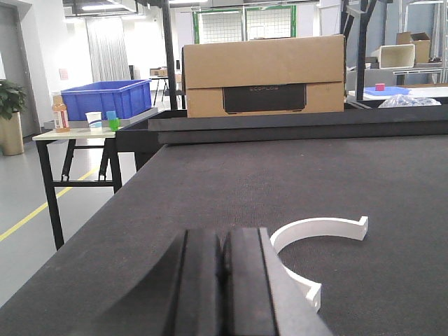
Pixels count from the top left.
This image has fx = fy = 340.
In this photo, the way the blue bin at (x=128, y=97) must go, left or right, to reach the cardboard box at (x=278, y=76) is right.
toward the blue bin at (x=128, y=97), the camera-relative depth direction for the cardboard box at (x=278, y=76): farther
